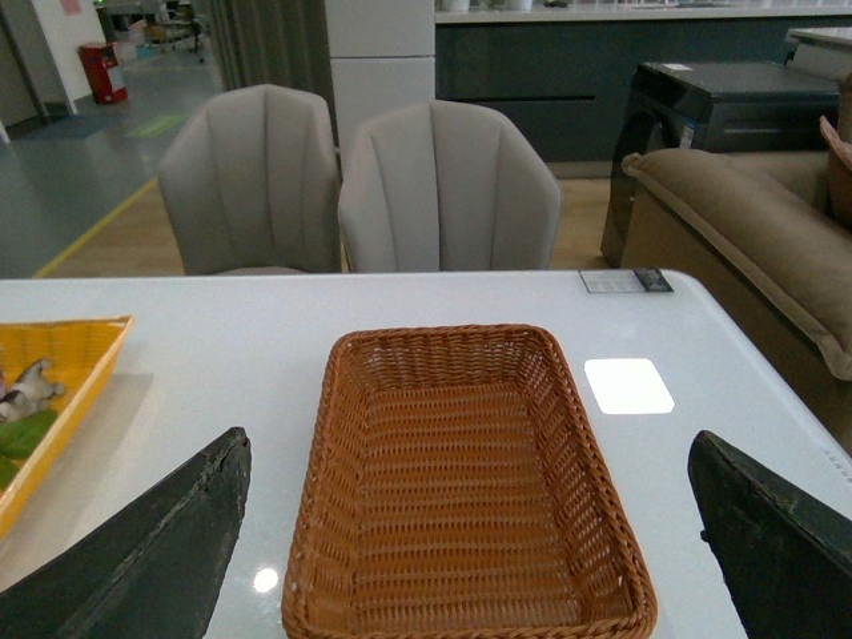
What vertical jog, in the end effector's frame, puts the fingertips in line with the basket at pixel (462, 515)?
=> 307 mm down.
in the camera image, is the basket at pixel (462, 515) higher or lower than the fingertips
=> Lower.
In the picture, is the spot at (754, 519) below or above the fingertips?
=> Below.
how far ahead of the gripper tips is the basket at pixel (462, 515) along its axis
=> 242 mm.
